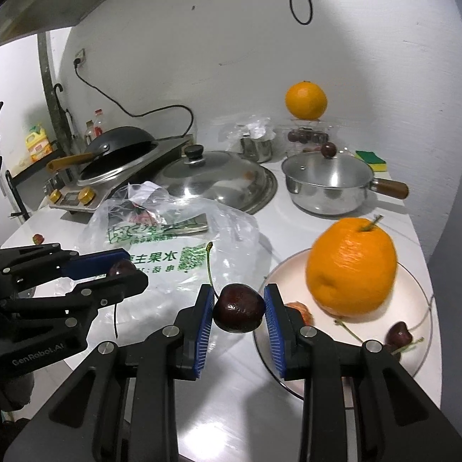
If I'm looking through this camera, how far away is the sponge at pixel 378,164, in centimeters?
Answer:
45.3
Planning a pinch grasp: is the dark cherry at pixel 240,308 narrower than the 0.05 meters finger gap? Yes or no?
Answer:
Yes.
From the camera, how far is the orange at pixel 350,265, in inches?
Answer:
6.1
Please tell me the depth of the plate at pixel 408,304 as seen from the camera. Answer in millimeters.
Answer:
175
